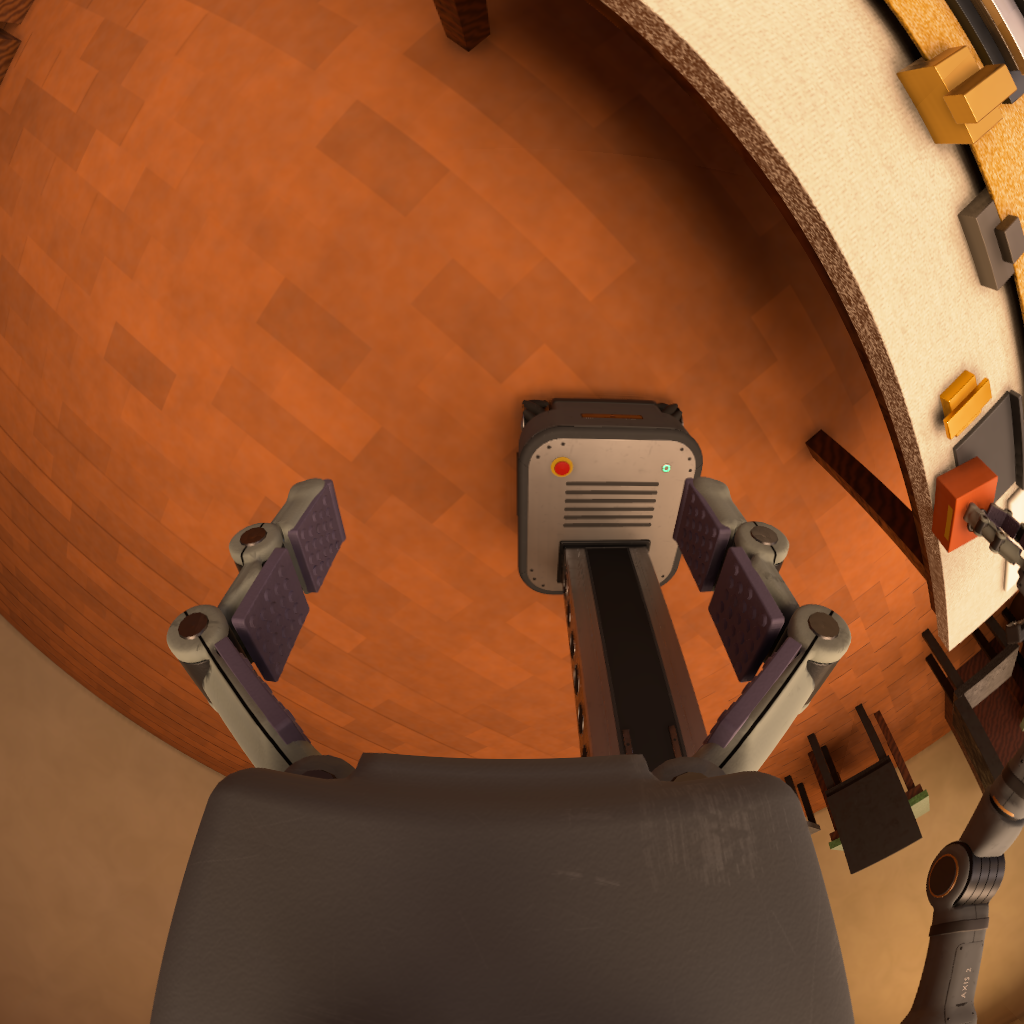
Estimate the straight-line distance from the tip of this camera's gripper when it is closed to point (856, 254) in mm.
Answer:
411

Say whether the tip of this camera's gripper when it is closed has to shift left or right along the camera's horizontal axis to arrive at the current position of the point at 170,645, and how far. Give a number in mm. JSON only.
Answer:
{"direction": "left", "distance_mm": 70}

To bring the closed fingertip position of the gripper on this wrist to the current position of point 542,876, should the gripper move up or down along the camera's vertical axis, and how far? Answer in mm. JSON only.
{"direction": "down", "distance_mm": 38}

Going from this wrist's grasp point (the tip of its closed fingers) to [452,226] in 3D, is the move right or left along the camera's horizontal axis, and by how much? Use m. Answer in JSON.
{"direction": "left", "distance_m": 0.133}

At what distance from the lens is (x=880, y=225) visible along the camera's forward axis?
26.7 cm

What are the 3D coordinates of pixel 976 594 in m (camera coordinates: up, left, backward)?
(-0.154, -0.867, -0.542)

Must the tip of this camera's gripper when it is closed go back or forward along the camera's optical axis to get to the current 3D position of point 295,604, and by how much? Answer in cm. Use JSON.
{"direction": "back", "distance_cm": 3.2}

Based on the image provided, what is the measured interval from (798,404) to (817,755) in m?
2.327

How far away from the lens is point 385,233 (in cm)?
90.5

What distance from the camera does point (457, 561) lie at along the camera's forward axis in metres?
1.437

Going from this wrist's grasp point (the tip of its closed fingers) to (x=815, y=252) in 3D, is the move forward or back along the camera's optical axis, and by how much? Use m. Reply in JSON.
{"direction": "forward", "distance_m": 0.221}

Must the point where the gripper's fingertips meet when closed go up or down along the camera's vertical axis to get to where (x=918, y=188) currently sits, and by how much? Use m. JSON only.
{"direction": "up", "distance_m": 0.303}

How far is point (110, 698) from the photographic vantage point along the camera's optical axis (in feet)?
7.337

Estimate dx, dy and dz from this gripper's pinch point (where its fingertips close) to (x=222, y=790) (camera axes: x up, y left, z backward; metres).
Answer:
(-0.036, 0.034, 0.098)

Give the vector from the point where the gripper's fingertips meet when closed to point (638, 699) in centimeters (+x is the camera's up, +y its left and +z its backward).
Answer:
(-31.9, -21.5, -57.9)

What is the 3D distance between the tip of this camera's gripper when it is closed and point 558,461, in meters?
0.833

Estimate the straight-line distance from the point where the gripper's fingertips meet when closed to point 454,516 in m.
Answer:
1.213

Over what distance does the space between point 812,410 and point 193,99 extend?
1912 millimetres

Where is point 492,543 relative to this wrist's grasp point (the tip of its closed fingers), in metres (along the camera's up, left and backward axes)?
(-0.097, 0.058, -1.256)

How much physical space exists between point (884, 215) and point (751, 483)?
1099mm
